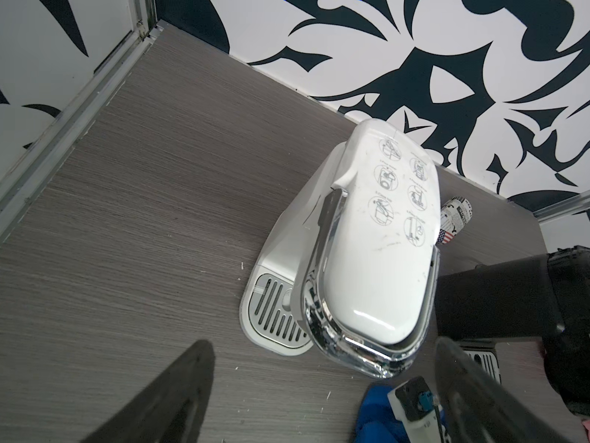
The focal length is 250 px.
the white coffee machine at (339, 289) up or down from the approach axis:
down
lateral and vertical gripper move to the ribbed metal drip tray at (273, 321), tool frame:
0.059 m left, 0.178 m down
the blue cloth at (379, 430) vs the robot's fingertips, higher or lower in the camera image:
lower
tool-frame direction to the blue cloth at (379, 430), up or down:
down
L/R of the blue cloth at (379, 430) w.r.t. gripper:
right
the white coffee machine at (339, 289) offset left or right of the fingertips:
0.013 m right
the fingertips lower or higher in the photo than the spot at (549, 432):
higher
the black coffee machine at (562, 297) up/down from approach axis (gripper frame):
0.148 m down
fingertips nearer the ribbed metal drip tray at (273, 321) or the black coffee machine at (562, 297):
the ribbed metal drip tray
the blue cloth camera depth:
0.325 m
